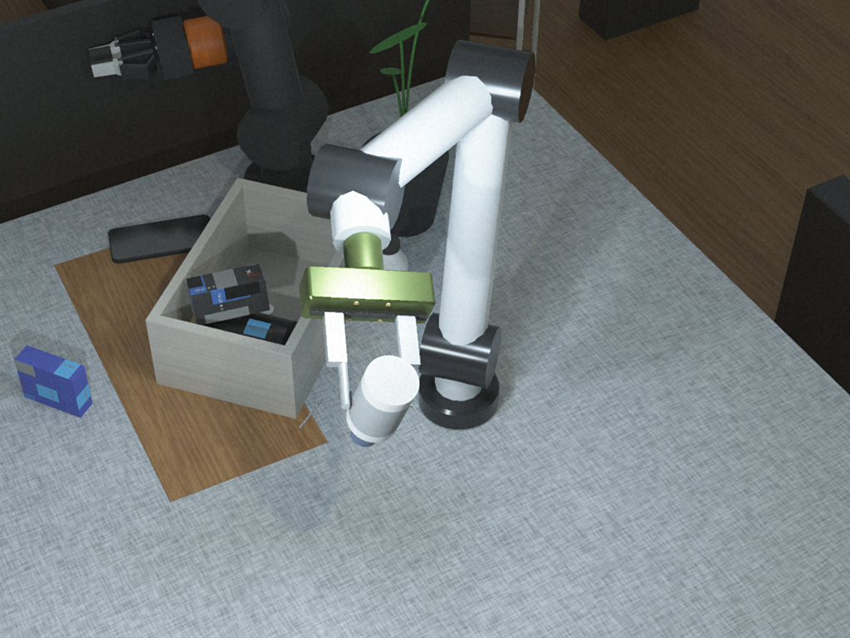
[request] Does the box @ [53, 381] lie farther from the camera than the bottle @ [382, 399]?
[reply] Yes
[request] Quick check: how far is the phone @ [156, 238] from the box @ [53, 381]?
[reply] 34 centimetres
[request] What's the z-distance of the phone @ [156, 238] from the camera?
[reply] 216 centimetres
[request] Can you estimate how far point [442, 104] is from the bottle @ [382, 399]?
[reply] 39 centimetres
